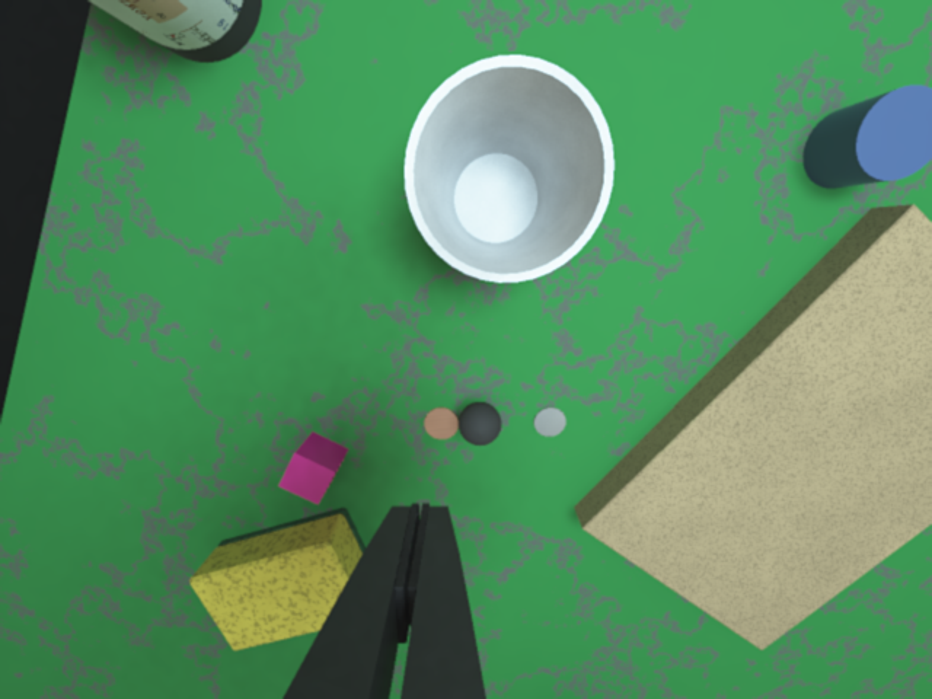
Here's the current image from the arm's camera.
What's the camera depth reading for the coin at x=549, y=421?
251 mm
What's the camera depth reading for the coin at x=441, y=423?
253 mm
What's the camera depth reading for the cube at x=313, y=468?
235 mm
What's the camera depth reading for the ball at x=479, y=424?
226 mm
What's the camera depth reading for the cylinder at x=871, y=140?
178 mm
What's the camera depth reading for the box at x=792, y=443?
230 mm
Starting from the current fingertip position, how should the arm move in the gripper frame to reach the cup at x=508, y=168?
35 mm right, 115 mm up, 136 mm forward
